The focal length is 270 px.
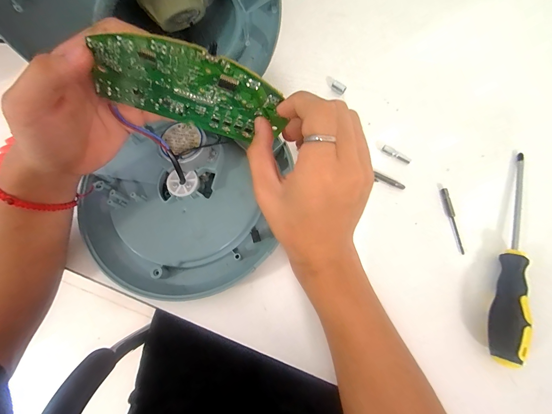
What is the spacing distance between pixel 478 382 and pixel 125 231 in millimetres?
376

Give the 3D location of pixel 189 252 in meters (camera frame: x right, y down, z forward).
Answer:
(-0.091, 0.048, 0.288)

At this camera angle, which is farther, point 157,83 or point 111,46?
point 157,83

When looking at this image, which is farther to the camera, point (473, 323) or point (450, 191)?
point (450, 191)

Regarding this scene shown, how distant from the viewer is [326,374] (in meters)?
0.27

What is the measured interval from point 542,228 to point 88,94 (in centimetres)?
45.2

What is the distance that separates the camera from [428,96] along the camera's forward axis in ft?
1.15

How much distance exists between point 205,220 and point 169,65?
0.521 ft

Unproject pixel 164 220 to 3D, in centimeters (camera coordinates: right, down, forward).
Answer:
(-12.2, 1.5, 29.9)

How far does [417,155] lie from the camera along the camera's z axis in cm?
32.6

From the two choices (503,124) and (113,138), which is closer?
(113,138)

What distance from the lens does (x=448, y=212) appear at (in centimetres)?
30.4

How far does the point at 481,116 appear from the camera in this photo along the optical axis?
0.34 m

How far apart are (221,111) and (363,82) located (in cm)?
22.8

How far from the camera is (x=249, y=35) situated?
297 mm

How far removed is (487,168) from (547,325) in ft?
0.55

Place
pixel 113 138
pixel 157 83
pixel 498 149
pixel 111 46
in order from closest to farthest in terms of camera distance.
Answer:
pixel 111 46, pixel 157 83, pixel 113 138, pixel 498 149

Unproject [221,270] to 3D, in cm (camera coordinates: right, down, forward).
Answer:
(-5.9, 6.8, 29.7)

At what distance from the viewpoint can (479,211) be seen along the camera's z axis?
303 millimetres

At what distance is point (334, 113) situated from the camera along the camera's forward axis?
0.18 metres

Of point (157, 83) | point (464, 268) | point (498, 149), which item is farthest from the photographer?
point (498, 149)

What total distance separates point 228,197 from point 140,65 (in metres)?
0.15

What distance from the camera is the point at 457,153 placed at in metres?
0.32
